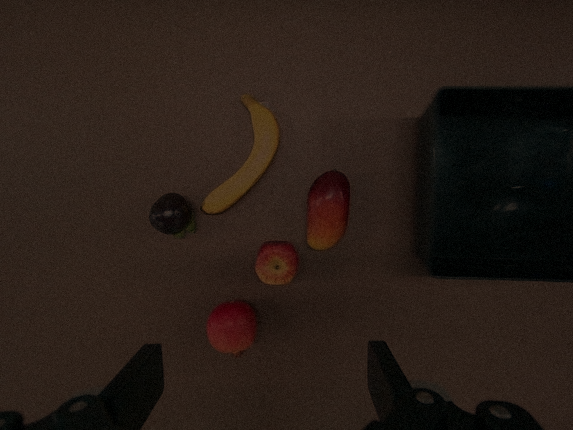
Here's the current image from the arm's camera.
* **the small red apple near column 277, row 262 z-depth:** 0.503 meters
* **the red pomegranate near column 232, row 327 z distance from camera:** 0.510 meters
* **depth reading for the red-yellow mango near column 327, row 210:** 0.500 meters
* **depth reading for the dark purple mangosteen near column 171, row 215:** 0.502 meters
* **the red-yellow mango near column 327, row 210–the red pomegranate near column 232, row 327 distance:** 0.221 meters
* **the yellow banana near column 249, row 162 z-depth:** 0.517 meters
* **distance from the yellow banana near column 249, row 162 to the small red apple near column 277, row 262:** 0.154 meters
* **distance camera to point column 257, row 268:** 0.505 meters
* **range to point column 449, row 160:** 0.545 meters
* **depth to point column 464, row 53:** 0.528 meters
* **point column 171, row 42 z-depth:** 0.522 meters
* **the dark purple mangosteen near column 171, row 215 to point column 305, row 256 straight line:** 0.216 meters
